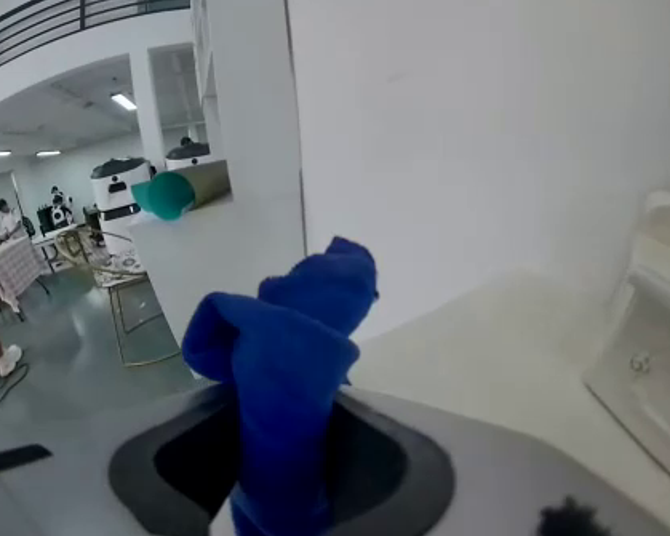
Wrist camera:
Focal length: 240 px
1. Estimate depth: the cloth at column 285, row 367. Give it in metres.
roughly 0.074 metres
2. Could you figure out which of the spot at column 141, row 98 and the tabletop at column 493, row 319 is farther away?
the spot at column 141, row 98
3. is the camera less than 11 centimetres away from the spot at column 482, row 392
no
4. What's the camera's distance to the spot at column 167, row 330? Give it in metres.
roughly 1.273 metres
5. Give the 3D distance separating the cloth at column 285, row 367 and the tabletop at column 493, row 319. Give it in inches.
roughly 7.9 inches
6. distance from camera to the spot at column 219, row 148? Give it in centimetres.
roughly 123.5 centimetres
